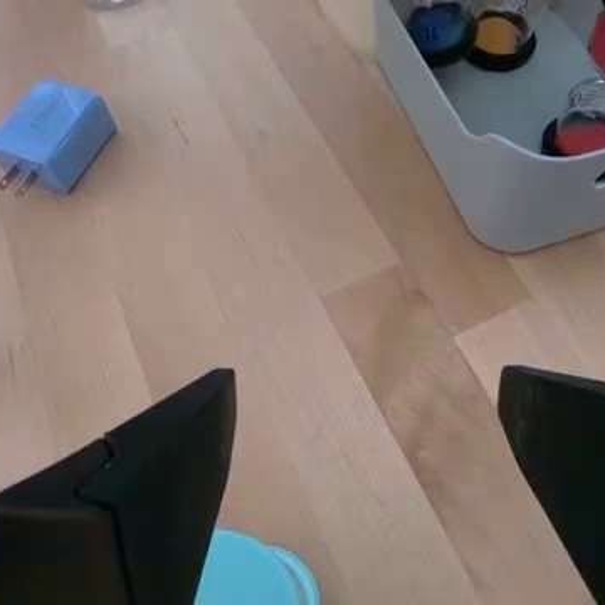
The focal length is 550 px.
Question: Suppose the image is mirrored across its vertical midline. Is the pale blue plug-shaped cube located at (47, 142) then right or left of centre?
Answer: right

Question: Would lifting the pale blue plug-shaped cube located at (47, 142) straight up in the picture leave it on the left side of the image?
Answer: yes

